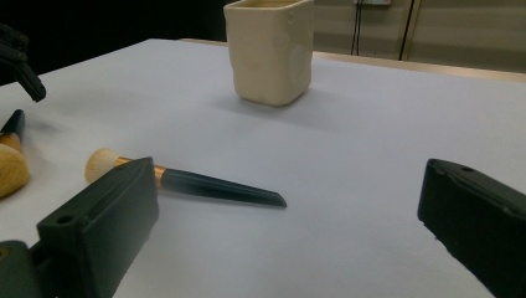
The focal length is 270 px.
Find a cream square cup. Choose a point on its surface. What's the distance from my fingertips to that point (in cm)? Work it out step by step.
Where the fingertips would meet: at (283, 164), depth ≈ 11.2 cm
Cream square cup: at (269, 24), depth ≈ 26.3 cm
Forward = object depth - fingertip depth = 26.3 - 11.2 = 15.1 cm
Right of the fingertips ≈ -0.2 cm
Down from the fingertips ≈ -12.8 cm
Total distance = √(forward² + right² + down²) = √(15.1² + (-0.2)² + (-12.8)²) = 19.8 cm
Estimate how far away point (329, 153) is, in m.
0.243
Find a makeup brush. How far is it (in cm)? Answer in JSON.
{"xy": [180, 181], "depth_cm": 20.9}
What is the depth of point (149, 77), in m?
0.442
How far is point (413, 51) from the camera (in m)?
1.336
